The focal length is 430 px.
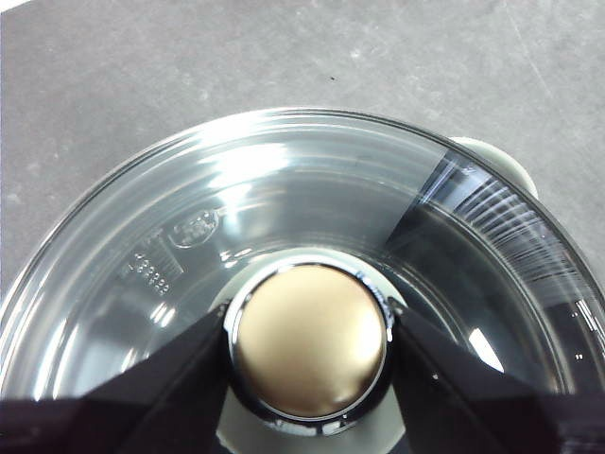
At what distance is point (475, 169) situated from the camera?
0.598 feet

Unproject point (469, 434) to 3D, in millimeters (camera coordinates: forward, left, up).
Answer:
(82, -30, -39)

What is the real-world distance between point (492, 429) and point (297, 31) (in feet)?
1.438

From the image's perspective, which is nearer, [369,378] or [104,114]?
[369,378]

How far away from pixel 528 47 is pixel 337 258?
42.2cm

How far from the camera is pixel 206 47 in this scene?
1.411 feet

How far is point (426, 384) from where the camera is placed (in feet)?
0.329

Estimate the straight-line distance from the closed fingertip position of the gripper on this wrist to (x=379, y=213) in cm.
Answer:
7.8

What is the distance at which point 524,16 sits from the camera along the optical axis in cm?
45.1

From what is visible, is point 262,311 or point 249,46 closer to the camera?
point 262,311

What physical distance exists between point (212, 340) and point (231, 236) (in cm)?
9.4

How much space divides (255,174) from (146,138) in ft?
0.751

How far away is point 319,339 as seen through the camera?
0.349ft

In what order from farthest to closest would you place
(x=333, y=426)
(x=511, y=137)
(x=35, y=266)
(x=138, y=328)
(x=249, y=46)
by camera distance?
1. (x=249, y=46)
2. (x=511, y=137)
3. (x=138, y=328)
4. (x=35, y=266)
5. (x=333, y=426)

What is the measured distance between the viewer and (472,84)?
16.14 inches

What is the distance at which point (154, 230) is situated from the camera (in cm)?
18.6

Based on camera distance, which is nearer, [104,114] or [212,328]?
[212,328]

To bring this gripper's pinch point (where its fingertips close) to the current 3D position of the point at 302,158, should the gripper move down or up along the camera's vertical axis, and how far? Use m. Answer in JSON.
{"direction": "up", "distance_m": 0.058}

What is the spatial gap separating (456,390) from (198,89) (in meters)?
0.385

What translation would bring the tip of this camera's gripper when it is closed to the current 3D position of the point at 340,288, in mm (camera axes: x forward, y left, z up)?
(-21, -8, 11)

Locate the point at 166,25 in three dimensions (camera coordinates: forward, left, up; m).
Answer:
(0.445, 0.147, 0.209)

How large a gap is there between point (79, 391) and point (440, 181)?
17.1cm

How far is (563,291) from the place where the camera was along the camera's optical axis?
166mm

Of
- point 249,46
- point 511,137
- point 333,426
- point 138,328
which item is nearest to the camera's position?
point 333,426

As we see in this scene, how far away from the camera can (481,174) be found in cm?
18.2

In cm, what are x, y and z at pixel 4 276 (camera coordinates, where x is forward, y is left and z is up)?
(32.9, 23.4, -3.8)

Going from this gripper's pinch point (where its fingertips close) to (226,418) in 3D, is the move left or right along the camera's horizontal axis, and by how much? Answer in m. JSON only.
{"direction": "left", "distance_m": 0.023}
